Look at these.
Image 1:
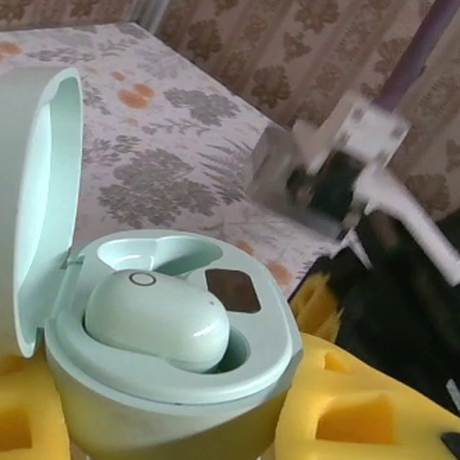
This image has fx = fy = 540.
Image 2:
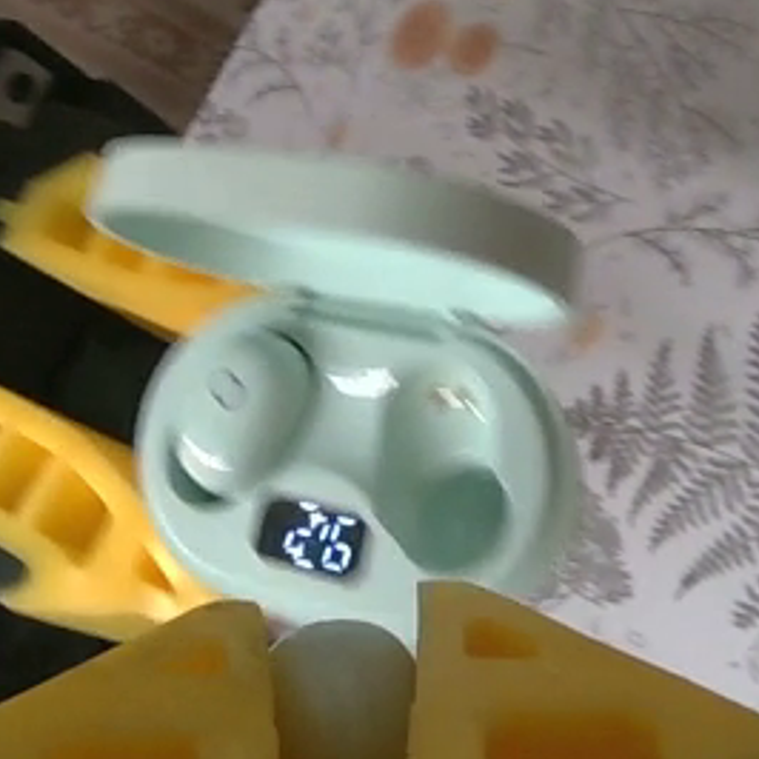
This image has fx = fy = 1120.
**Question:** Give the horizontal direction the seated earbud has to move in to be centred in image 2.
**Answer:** right

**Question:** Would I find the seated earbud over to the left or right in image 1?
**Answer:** left

